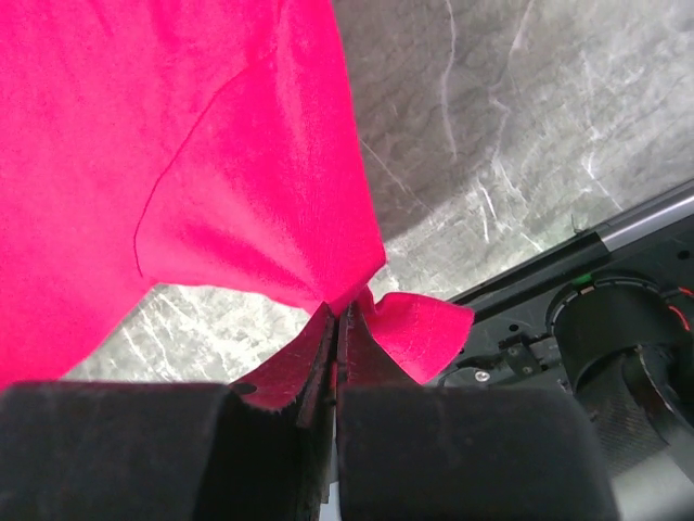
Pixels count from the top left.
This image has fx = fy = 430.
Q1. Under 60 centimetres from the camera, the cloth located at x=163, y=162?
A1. Yes

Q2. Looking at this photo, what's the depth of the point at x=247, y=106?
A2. 23.3 centimetres

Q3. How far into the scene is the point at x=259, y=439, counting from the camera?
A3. 4.6 centimetres

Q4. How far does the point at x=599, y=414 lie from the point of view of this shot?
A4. 16.3 centimetres

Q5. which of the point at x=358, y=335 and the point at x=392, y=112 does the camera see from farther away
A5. The point at x=392, y=112

